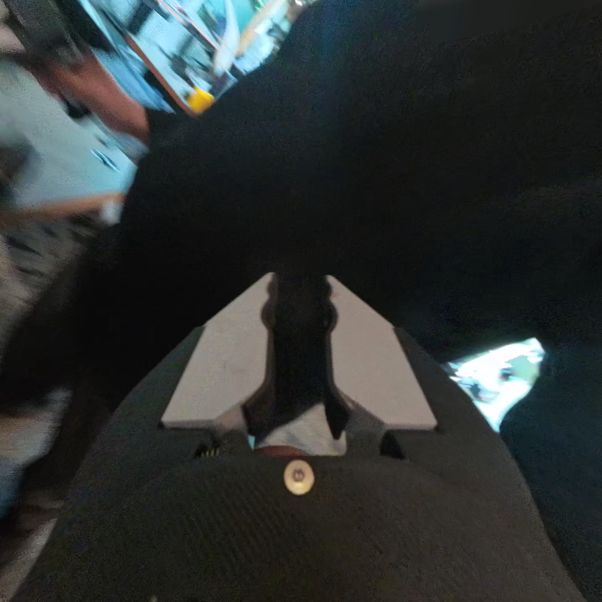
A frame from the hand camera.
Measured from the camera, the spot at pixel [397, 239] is 0.175 meters away.
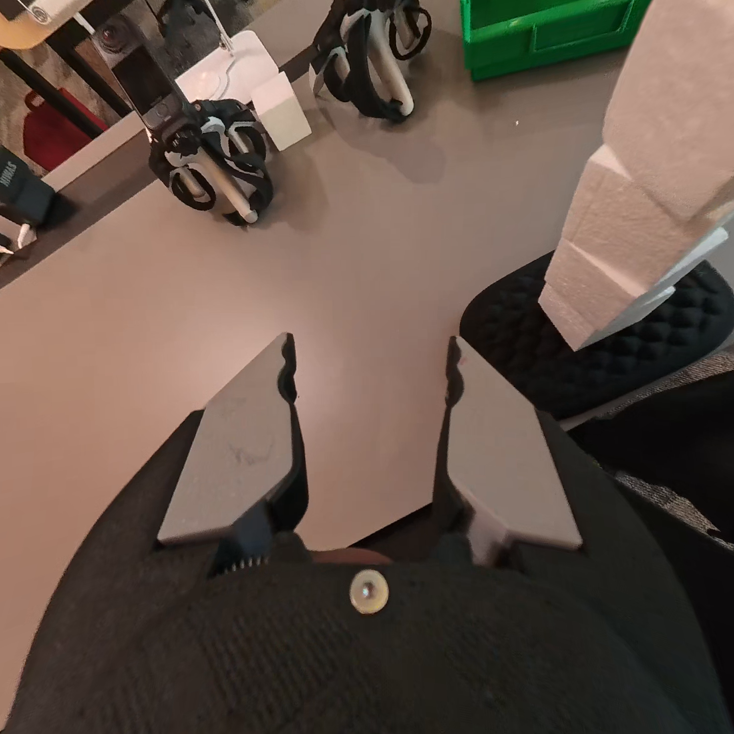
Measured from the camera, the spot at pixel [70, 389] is 0.416 meters away.
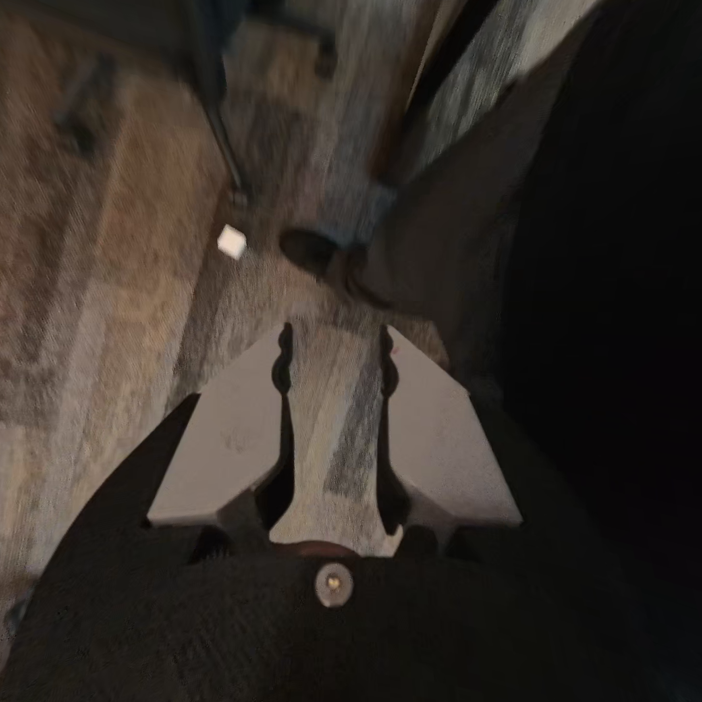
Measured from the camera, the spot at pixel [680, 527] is 0.099 meters away.
